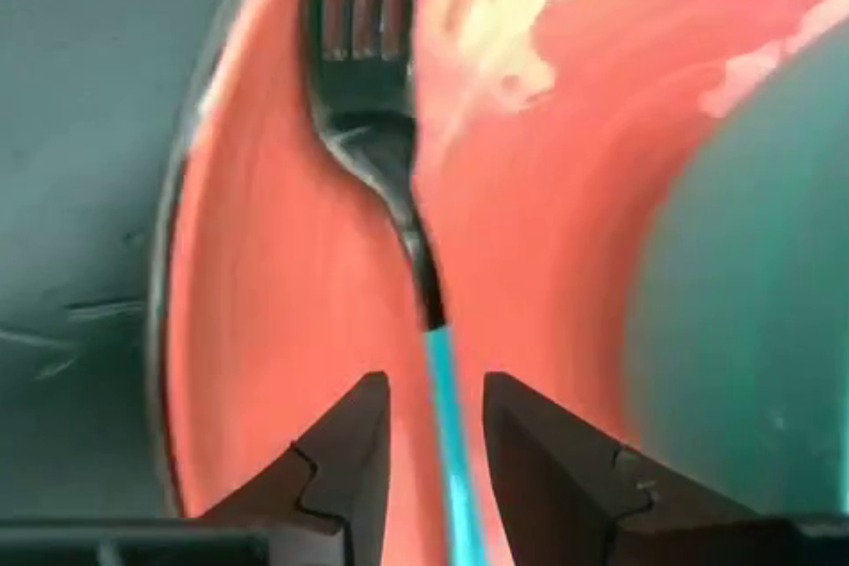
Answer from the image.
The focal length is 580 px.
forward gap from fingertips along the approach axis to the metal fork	2.2 cm
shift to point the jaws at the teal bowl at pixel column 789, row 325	Right by 4.4 cm, up by 2.6 cm
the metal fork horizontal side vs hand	Left
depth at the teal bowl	7.8 cm
